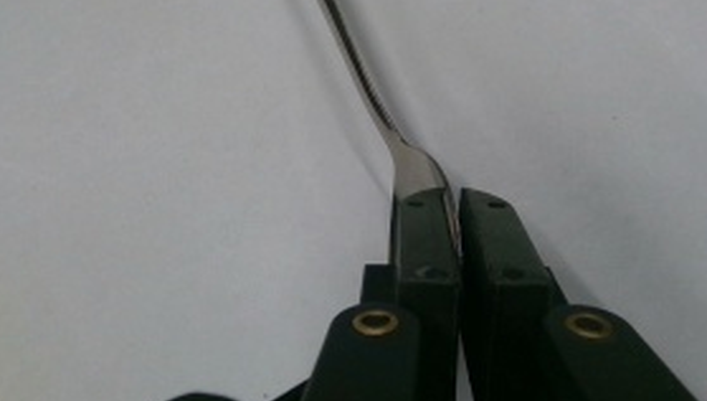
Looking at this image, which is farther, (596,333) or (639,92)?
(639,92)

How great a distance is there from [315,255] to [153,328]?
4.0cm

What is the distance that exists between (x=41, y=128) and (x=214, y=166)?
51 millimetres

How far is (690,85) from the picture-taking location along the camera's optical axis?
0.423 ft

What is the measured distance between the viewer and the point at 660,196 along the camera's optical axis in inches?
4.73

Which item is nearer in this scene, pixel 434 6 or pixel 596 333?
pixel 596 333

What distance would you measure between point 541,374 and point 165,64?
129mm

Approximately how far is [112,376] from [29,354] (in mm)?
21

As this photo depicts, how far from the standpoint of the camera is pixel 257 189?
13.7cm

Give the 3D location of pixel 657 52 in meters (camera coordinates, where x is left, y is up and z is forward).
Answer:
(-0.077, 0.038, 0.134)

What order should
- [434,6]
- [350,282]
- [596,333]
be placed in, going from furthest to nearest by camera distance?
[434,6]
[350,282]
[596,333]

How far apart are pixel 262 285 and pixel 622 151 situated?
0.294ft

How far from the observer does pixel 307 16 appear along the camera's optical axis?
15.4 centimetres

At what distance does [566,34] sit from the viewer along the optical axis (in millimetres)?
140

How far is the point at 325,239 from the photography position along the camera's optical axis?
12.9cm

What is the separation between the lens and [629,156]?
125 mm

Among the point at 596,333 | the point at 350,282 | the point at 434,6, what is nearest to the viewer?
the point at 596,333

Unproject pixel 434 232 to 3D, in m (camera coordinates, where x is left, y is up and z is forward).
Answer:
(-0.013, -0.005, 0.086)

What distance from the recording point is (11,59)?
0.165 m

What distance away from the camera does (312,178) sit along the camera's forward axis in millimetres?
135

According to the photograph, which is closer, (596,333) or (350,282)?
(596,333)

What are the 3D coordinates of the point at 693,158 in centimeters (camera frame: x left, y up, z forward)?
(-7.9, 1.0, 12.2)

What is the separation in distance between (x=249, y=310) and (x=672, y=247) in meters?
0.094
